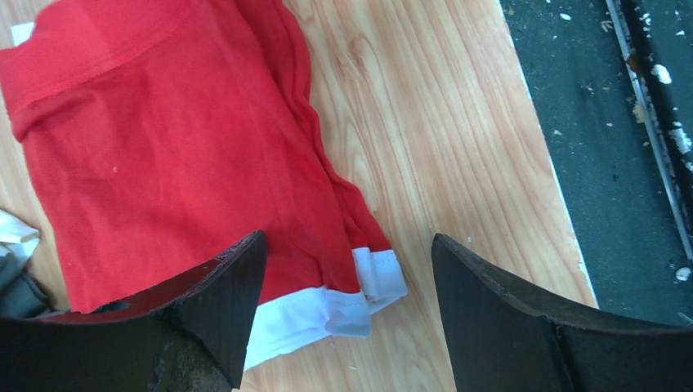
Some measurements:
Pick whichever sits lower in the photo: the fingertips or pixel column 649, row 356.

Pixel column 649, row 356.

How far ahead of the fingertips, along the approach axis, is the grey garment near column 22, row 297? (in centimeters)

1.3

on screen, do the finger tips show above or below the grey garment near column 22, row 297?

Above.

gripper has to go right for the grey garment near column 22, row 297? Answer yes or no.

No.

